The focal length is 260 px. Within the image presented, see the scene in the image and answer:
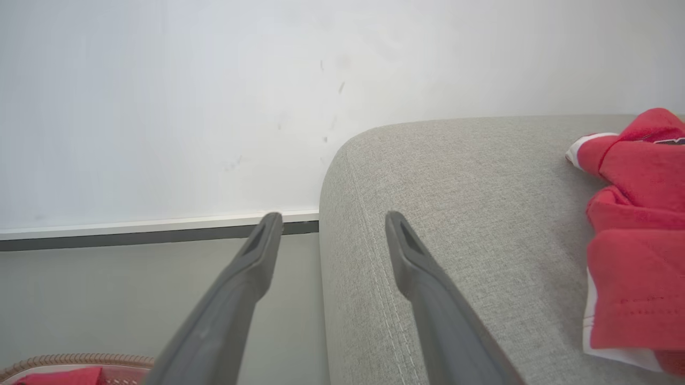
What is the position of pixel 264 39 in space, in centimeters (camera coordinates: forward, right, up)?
(40.7, -12.5, 27.7)

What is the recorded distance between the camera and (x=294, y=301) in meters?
0.525

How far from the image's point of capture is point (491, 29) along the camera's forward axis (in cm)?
42.2

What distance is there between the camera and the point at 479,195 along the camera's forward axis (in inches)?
8.18

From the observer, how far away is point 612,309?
104 millimetres

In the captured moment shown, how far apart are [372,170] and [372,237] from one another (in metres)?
0.090

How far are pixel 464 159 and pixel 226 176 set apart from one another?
47.0 centimetres

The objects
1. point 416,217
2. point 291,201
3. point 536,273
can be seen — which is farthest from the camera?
point 291,201

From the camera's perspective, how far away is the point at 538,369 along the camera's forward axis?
115 mm

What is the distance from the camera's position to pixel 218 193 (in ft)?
1.863

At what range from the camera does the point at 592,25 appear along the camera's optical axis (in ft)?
1.389

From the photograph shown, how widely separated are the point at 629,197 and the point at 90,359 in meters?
0.530

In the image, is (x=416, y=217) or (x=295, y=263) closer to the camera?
(x=416, y=217)

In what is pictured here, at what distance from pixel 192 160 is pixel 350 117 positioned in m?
0.328

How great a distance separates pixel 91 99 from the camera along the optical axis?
1.420 ft

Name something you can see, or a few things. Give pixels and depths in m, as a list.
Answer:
- dark baseboard (133, 235): 0.613 m

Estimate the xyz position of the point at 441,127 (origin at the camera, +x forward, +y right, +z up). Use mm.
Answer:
(326, 125, 108)

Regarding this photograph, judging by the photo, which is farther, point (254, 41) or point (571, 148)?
point (254, 41)
